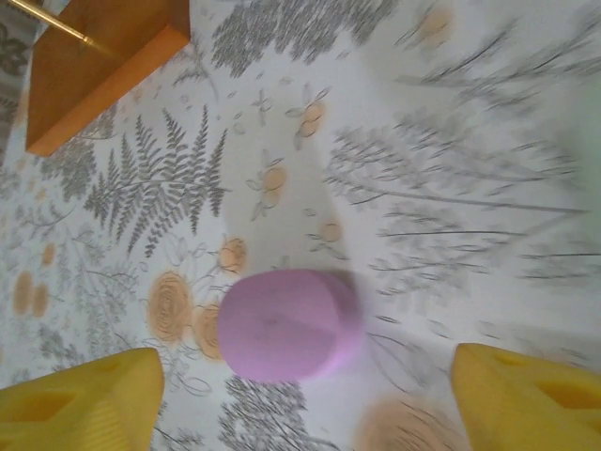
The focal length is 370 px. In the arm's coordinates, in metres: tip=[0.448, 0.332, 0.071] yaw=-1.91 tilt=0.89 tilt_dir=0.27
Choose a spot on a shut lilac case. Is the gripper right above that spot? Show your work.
Shut lilac case: pixel (290, 324)
Going straight down, the gripper lands at: (389, 349)
Offset right in the picture: about -0.026 m
Offset up in the picture: about 0.010 m
Picture right, in the arm's axes = (cos(yaw), sin(yaw)) = (cos(-1.91), sin(-1.91)) = (-0.333, -0.943)
Picture up, in the arm's axes = (-sin(yaw), cos(yaw)) = (0.943, -0.333)
Move = offset right * picture right + offset up * picture up = -0.026 * (-0.333, -0.943) + 0.010 * (0.943, -0.333) = (0.018, 0.021) m
Target = tip + move = (0.448, 0.332) + (0.018, 0.021) = (0.466, 0.353) m
Distance to move = sqrt(0.018^2 + 0.021^2) = 0.028 m
Lined up (within 0.02 m)? 0.028 >= 0.02, so no
